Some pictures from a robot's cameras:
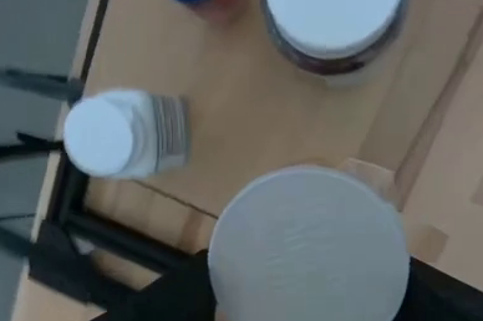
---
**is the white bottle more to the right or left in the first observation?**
Left

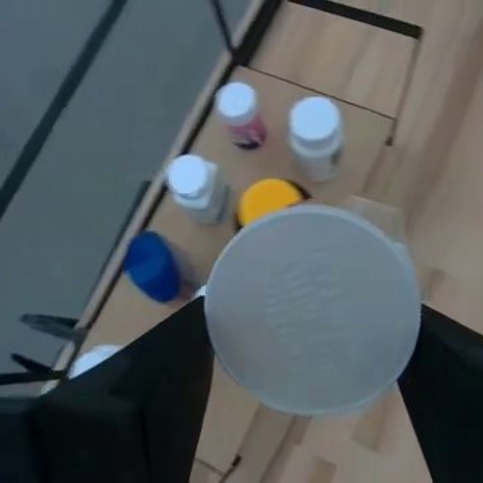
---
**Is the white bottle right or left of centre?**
Right

